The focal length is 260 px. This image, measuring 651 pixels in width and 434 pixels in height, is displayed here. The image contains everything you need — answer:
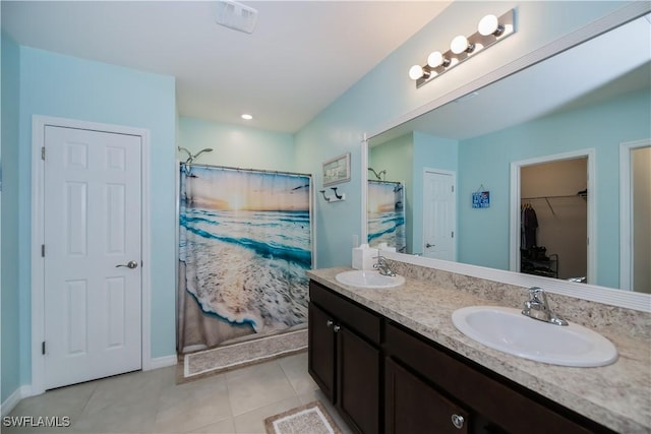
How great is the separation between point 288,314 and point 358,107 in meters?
2.27

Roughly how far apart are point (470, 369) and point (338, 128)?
2.25 meters

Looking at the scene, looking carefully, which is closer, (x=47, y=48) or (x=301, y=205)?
(x=47, y=48)

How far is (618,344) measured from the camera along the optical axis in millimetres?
799

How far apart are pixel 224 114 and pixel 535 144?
296 cm

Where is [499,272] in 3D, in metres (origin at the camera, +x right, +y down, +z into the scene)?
(0.84, 0.27, 1.22)

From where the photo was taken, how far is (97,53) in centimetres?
189

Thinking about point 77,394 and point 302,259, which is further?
point 302,259

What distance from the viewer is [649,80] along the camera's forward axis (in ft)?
2.71

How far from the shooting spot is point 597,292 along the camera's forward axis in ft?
3.03

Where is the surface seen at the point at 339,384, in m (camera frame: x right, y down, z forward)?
(0.08, 0.99, 1.50)

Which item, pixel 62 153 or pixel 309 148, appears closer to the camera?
pixel 62 153

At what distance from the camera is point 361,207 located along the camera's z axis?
2193mm

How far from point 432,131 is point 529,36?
585 mm

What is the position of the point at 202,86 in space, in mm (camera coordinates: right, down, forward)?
(-1143, -1214, 2381)

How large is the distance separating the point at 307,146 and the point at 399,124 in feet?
5.54

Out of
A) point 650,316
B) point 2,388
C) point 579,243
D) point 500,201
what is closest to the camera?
point 650,316

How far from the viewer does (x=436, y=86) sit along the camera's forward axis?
1.52 metres

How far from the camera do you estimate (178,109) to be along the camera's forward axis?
2844 millimetres

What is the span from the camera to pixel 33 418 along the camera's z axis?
62.3 inches

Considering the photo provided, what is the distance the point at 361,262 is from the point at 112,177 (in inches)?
82.2

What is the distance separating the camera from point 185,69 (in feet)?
6.89

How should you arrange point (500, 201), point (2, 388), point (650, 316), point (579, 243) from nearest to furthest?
point (650, 316) < point (579, 243) < point (500, 201) < point (2, 388)
